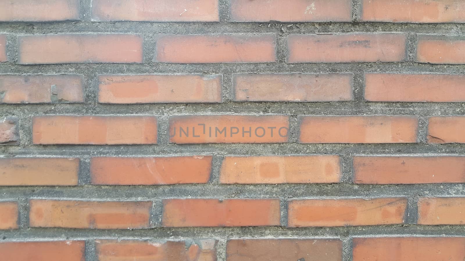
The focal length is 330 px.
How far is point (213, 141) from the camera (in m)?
0.575
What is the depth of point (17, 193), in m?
0.576
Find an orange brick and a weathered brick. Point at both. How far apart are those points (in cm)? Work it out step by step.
Orange brick: at (95, 130), depth: about 57.2 cm
Weathered brick: at (80, 48), depth: about 57.0 cm
Gap in the image plane: about 14.4 cm
Depth gap = 57.2 - 57.0 = 0.2 cm
Distance = sqrt(gap in the image plane^2 + depth gap^2) = sqrt(14.4^2 + 0.2^2) = 14.4 cm
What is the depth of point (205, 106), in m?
0.577
